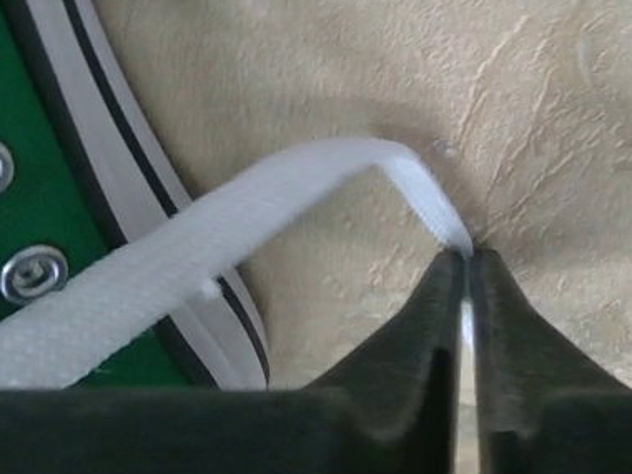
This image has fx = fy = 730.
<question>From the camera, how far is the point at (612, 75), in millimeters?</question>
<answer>Roughly 113 mm.</answer>
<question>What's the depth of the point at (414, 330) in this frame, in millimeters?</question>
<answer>Roughly 100 mm.</answer>
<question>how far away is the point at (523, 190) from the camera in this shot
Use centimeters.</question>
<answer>Roughly 13.3 cm.</answer>
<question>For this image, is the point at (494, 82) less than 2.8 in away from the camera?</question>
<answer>No.</answer>
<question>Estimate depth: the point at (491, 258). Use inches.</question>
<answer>Roughly 5.3 in.</answer>
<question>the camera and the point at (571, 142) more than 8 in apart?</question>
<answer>No.</answer>
